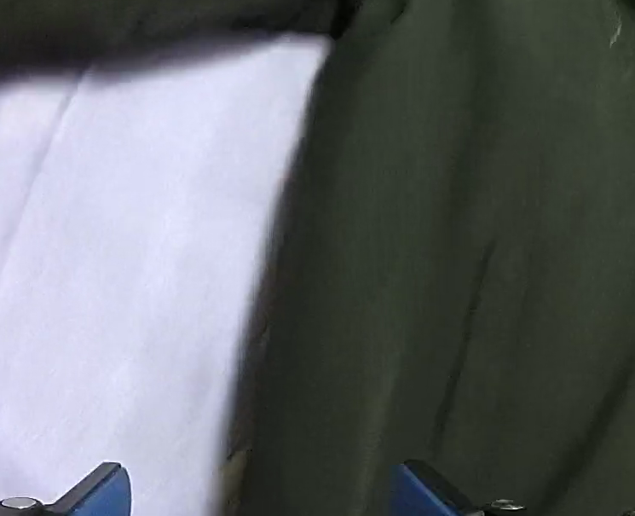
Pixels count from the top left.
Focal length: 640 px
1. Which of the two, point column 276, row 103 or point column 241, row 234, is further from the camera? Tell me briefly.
Probably point column 276, row 103.
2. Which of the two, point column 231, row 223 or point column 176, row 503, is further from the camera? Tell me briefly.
Probably point column 231, row 223.
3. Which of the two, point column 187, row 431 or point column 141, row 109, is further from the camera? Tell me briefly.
Probably point column 141, row 109.
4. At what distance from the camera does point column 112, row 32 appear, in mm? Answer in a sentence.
It's about 249 mm away.
